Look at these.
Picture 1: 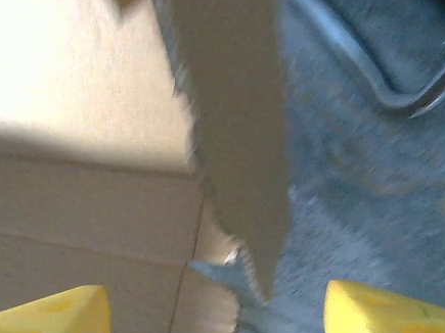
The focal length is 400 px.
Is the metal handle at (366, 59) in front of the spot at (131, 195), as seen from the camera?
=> yes
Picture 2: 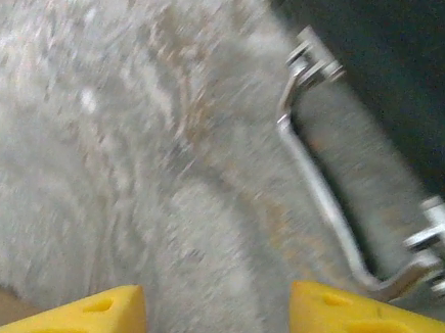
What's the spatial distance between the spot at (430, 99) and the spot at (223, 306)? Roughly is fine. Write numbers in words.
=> thirteen centimetres
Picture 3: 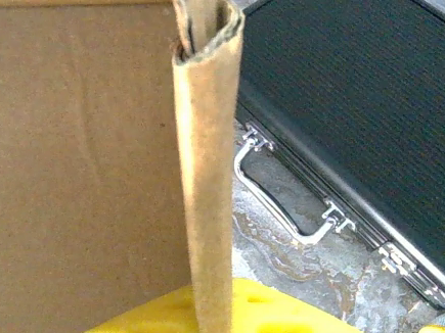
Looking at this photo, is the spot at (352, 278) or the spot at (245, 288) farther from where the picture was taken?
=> the spot at (352, 278)
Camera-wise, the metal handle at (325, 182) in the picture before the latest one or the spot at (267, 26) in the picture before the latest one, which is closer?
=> the metal handle at (325, 182) in the picture before the latest one
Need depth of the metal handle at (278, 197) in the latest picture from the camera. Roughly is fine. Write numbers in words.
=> thirty-six centimetres
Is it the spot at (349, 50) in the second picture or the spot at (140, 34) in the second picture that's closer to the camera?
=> the spot at (349, 50) in the second picture
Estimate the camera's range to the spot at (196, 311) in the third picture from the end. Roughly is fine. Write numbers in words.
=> seventeen centimetres
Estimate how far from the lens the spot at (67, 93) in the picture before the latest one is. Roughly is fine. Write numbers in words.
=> thirty-three centimetres
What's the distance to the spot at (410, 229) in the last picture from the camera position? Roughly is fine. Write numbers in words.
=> twenty-eight centimetres
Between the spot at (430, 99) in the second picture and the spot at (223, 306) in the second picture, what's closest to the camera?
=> the spot at (430, 99) in the second picture
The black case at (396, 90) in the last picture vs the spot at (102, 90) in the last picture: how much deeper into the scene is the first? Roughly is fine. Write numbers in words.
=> twenty-five centimetres
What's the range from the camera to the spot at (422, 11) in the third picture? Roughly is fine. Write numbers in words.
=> thirty-seven centimetres
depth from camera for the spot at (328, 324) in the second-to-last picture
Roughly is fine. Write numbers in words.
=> seven centimetres
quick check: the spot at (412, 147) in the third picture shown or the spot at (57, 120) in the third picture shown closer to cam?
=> the spot at (57, 120) in the third picture shown
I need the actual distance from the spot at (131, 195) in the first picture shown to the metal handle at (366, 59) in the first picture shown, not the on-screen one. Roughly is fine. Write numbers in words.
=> twelve centimetres
